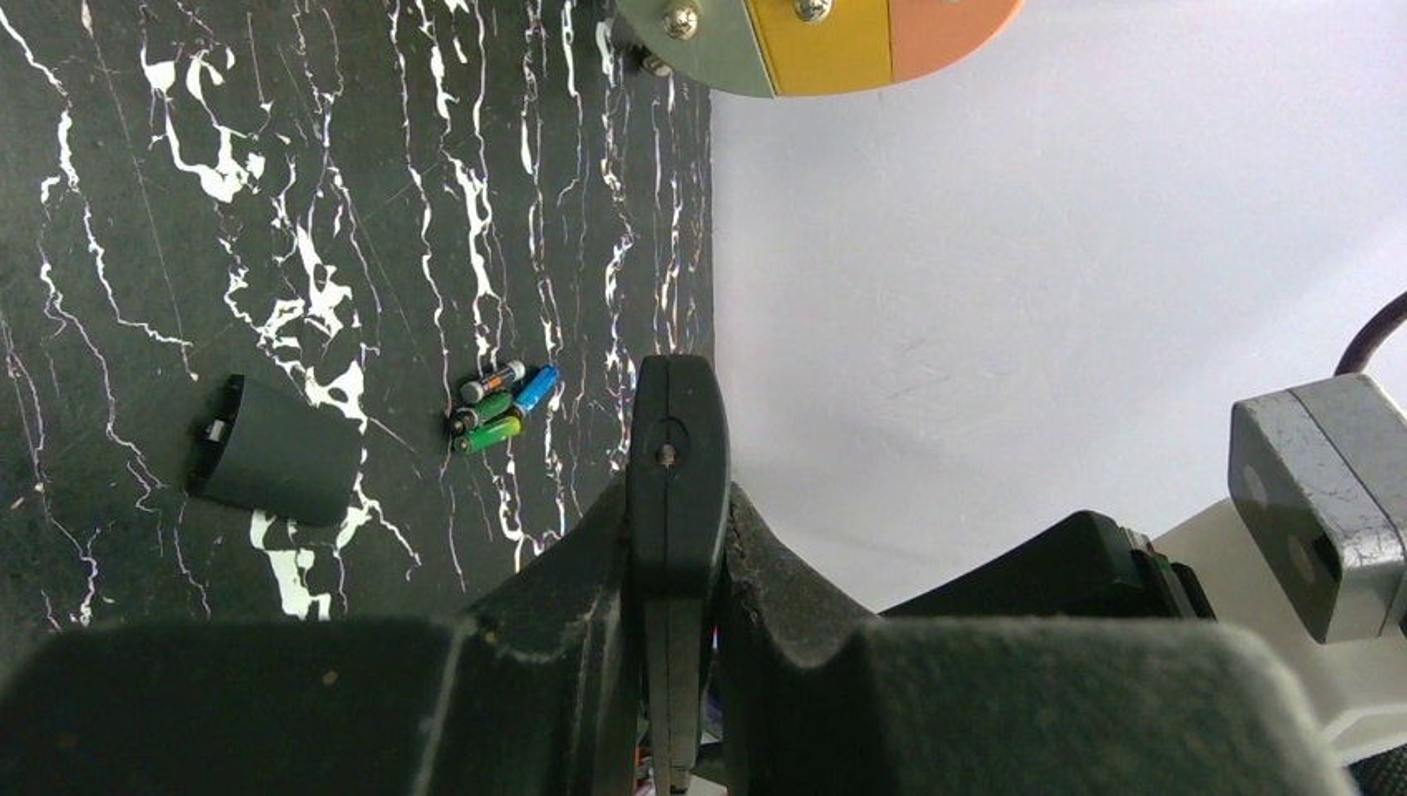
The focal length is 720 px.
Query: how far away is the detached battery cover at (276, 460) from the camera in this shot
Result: It's about 23.1 cm away.
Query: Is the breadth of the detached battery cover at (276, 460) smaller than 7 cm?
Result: Yes
